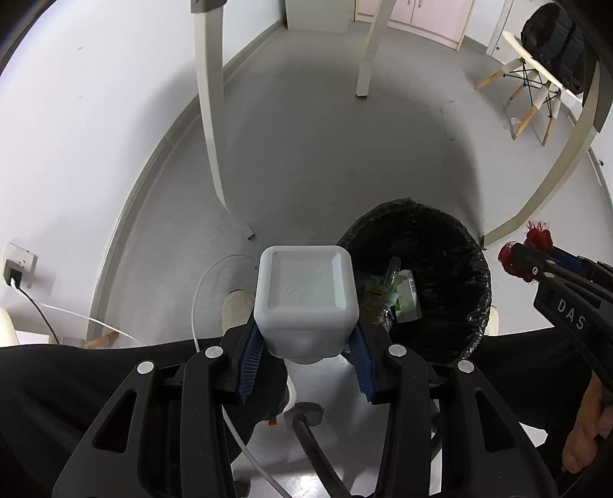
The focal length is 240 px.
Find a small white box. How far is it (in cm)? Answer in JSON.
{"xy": [305, 312], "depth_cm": 8.4}
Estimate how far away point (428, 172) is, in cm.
62.4
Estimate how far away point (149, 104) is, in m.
0.51
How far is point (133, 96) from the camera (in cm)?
43.3
